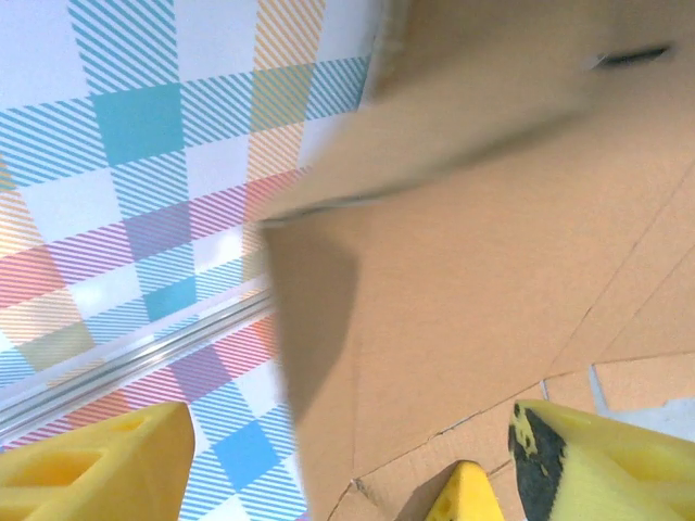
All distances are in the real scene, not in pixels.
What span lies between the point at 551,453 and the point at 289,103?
21.81 inches

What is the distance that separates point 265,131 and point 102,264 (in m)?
0.282

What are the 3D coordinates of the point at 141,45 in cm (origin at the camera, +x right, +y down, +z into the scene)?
(-19.0, -20.5, 39.9)

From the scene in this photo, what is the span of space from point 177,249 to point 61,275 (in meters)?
0.154

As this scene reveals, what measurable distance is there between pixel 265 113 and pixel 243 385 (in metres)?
0.504

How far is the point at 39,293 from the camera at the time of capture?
0.542 metres

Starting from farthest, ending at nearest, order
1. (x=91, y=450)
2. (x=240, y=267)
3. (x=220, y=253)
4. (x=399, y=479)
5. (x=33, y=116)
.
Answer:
(x=240, y=267) > (x=220, y=253) > (x=33, y=116) > (x=399, y=479) > (x=91, y=450)

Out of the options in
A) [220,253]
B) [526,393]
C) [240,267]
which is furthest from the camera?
[240,267]

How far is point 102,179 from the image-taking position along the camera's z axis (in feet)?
1.567

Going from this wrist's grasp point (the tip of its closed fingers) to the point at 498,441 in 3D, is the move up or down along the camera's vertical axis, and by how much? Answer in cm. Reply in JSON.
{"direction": "down", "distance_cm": 7.6}

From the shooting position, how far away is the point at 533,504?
3.24 inches

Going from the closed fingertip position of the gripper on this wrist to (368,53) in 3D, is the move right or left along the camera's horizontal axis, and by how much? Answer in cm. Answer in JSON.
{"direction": "right", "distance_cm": 3.4}

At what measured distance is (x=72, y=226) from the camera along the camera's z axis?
49.8 centimetres

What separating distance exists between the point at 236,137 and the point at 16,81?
23.6cm

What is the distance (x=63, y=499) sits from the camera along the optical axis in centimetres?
5.7

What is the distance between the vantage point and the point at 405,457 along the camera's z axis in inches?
9.50

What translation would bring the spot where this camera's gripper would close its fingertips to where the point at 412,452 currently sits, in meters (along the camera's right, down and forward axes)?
(0.038, 0.073, 0.149)

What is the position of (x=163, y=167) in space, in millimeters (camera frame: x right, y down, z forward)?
(-218, -115, 517)

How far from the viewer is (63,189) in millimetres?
458

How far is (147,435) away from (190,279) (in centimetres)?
67.9

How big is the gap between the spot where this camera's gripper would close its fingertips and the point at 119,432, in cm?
4.5

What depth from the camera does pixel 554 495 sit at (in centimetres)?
7.4

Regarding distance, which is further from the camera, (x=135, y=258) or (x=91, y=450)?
(x=135, y=258)

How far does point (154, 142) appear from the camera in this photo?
0.484 metres

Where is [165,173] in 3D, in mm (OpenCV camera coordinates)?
(-218, -110, 525)

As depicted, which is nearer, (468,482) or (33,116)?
(468,482)
